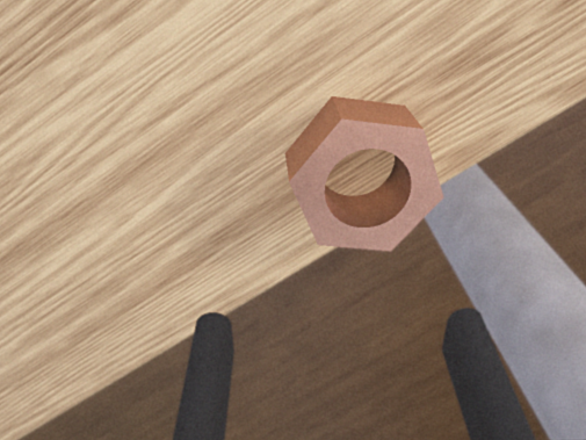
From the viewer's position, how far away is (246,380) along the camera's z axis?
1032 millimetres

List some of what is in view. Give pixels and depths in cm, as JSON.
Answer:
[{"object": "nut", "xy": [376, 207], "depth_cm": 16.6}]

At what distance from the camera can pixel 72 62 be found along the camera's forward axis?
149 mm

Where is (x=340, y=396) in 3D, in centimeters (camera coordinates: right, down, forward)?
(9.3, 34.5, 107.1)

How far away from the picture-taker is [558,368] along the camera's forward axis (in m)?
0.38

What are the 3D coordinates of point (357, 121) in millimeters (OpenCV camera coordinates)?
(17, -26, 141)

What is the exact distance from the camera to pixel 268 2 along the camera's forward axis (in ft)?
0.48

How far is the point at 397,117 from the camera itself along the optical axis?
0.15 metres

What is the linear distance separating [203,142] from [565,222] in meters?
0.89

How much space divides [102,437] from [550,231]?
916mm

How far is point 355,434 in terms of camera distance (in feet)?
3.70

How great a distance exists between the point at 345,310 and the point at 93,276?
2.660 ft

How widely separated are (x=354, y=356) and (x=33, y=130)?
92.8 cm

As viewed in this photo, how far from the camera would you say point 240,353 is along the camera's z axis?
998 millimetres

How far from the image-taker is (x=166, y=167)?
0.17 meters
